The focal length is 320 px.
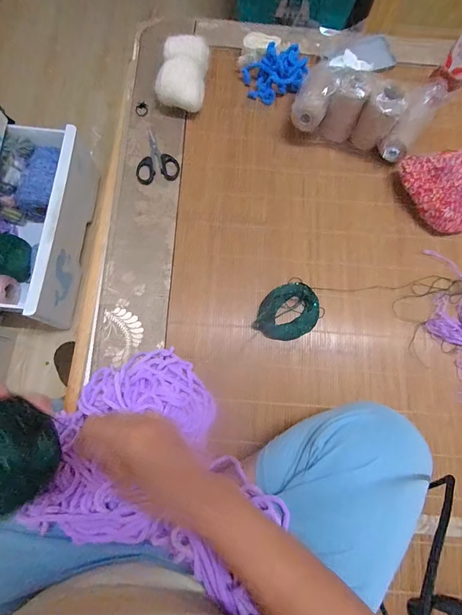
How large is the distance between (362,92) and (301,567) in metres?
0.63

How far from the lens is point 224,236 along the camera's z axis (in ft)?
1.86

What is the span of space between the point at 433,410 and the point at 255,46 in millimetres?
727

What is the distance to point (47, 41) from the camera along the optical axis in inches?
51.82

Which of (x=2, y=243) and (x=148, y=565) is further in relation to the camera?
(x=2, y=243)

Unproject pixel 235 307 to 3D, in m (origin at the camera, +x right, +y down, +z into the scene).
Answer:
(0.008, 0.000, 0.542)

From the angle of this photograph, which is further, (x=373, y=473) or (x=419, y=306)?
(x=419, y=306)

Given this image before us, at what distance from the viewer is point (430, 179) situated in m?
0.54

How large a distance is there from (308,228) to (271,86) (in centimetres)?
31.0

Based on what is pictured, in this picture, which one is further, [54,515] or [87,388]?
[87,388]

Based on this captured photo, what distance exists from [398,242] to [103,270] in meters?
0.52

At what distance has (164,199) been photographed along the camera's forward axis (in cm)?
58.7

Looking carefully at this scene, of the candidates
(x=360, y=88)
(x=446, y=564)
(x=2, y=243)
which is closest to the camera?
(x=446, y=564)

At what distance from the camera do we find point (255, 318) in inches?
21.09

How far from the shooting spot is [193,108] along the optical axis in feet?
1.97

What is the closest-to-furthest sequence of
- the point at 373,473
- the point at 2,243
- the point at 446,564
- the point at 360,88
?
1. the point at 373,473
2. the point at 446,564
3. the point at 360,88
4. the point at 2,243

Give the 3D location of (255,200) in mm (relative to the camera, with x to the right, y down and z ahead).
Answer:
(44, -194, 584)

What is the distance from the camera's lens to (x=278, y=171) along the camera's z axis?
601 millimetres

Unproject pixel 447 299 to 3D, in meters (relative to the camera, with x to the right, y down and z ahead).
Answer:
(0.371, -0.014, 0.552)

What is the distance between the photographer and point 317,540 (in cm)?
33.2

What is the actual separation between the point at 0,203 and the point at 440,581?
1.33 m

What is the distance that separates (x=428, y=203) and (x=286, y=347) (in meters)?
0.34

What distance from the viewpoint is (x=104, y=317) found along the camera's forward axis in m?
0.54
